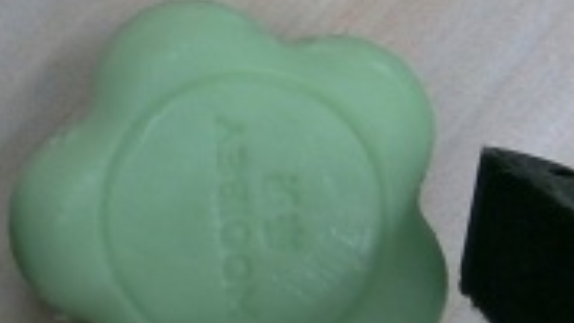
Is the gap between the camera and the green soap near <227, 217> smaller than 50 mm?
Nope.
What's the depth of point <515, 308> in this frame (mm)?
Roughly 94 mm.
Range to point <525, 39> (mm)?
Roughly 141 mm from the viewpoint.
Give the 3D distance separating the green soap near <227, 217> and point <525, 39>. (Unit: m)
0.079 m
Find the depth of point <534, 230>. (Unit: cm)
Roughly 9.0 cm from the viewpoint.
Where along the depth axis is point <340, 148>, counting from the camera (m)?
The camera is 0.095 m from point <340, 148>.
